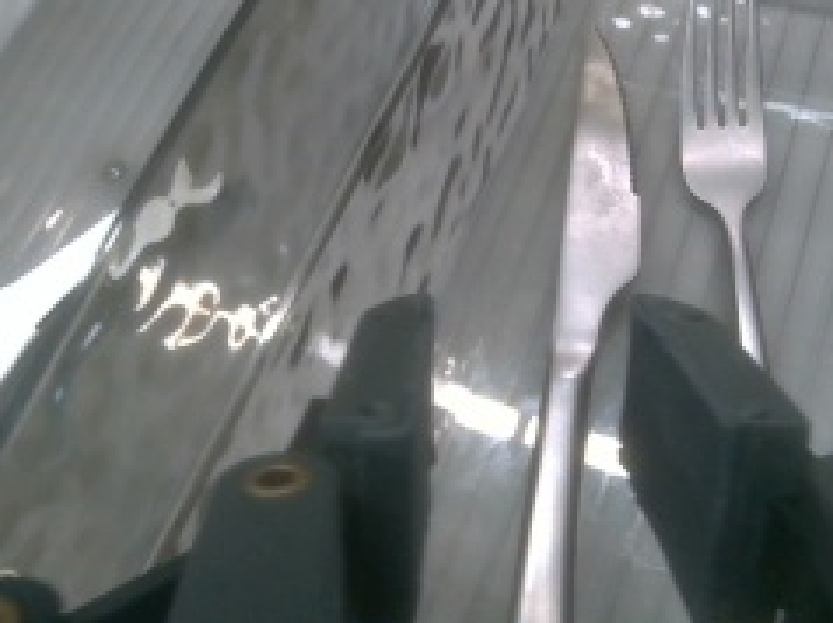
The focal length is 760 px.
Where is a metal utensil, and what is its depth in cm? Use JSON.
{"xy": [603, 215], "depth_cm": 20.7}
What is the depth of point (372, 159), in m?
0.15
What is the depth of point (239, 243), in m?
0.19
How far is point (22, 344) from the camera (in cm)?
21.4
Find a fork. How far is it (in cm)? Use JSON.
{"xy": [722, 50], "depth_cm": 23.6}
